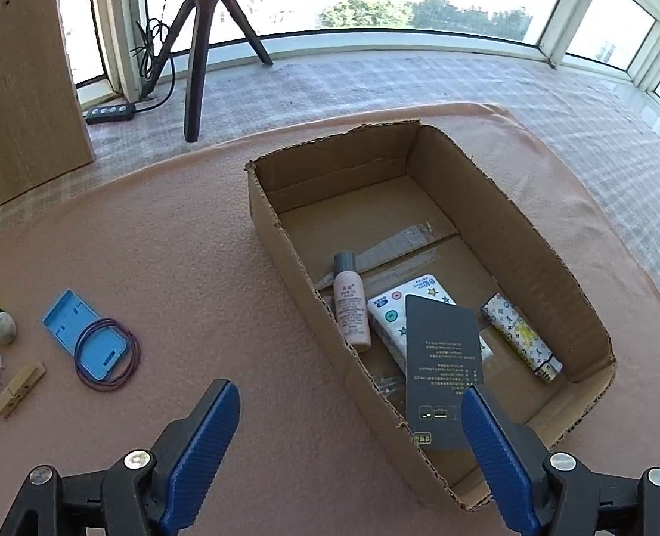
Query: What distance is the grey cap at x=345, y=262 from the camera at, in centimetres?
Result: 26.0
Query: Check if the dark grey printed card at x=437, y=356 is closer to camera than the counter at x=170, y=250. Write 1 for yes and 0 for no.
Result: 1
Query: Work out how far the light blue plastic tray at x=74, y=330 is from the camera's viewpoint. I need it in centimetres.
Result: 22.3
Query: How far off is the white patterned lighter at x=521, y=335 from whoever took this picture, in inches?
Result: 9.7
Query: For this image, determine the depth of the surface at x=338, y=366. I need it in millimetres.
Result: 225
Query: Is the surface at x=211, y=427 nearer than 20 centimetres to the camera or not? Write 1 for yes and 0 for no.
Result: 1
